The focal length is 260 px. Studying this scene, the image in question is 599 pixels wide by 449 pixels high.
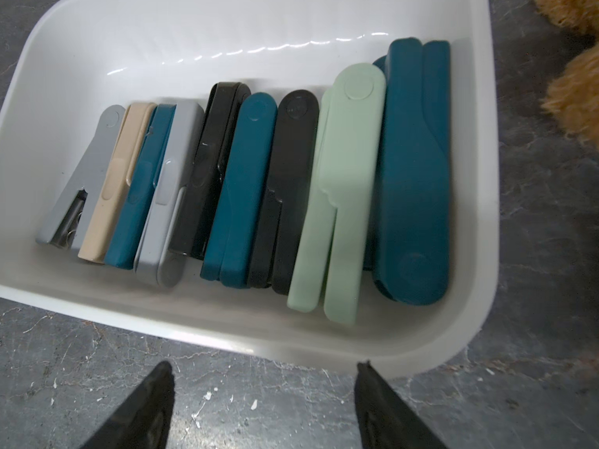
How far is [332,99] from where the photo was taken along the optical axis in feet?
0.53

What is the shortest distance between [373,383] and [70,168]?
0.32 metres

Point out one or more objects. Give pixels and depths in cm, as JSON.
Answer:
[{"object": "storage box", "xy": [190, 38], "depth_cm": 22.9}]

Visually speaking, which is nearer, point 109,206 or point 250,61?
point 109,206

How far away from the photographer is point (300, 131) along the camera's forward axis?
0.19 m

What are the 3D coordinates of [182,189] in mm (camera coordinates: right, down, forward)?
(-90, -25, 191)

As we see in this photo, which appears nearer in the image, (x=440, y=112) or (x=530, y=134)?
(x=440, y=112)

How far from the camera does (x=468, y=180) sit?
0.13 metres

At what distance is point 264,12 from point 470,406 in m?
0.29

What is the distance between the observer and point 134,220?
7.49 inches

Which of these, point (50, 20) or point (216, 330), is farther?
point (50, 20)

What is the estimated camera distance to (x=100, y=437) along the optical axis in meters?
0.06

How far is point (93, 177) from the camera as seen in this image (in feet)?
0.70

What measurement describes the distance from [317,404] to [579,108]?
208mm

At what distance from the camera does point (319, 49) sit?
8.97 inches

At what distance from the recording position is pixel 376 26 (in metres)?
0.21

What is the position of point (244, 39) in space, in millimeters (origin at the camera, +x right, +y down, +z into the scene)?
(-50, -154, 230)

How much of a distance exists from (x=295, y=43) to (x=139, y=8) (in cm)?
13.4
